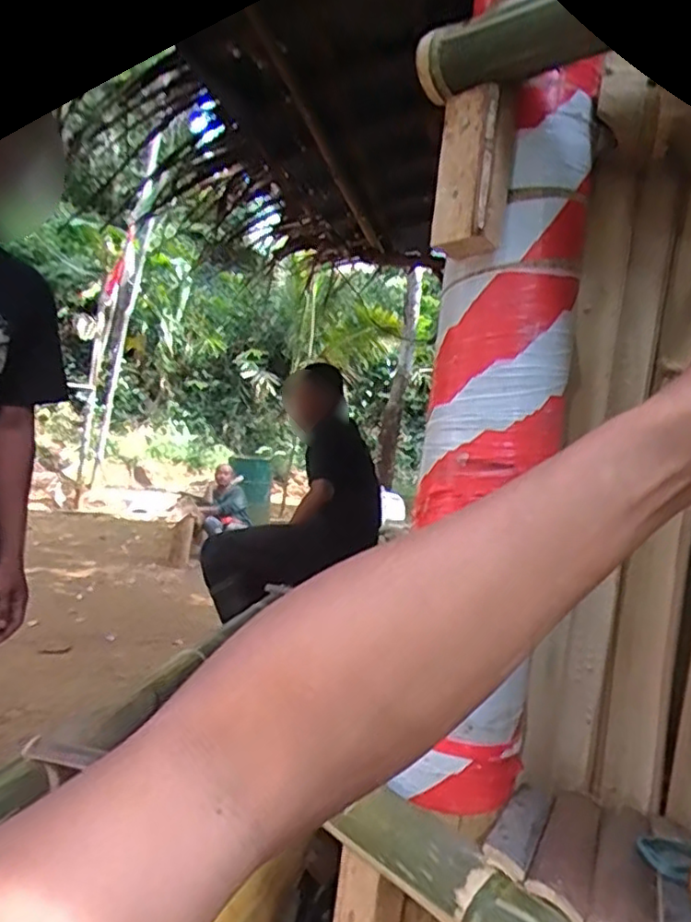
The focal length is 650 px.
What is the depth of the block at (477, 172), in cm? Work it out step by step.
Edge pixels: (484, 84), (464, 259)
Real size ≈ 14.2 cm
Apparent size = √((484 - 464)² + (259 - 84)²) = 176 px
Depth = focal length · real size / apparent size = 650 · 14.2 / 176 = 52.4 cm
